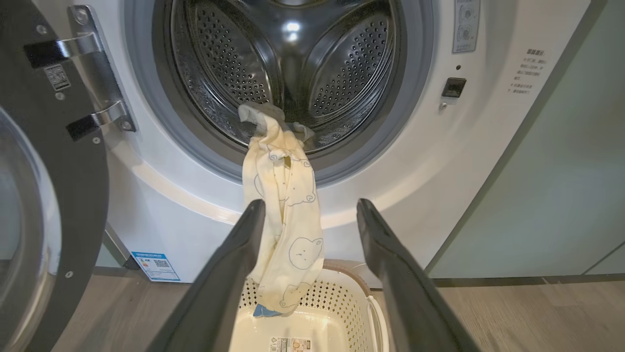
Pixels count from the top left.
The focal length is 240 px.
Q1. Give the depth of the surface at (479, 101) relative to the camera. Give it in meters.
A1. 0.271 m

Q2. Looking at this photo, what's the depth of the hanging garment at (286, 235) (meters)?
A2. 0.377 m

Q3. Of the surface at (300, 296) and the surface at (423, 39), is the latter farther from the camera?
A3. no

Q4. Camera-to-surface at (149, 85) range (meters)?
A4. 0.273 m

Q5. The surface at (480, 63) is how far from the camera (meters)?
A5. 0.253 m

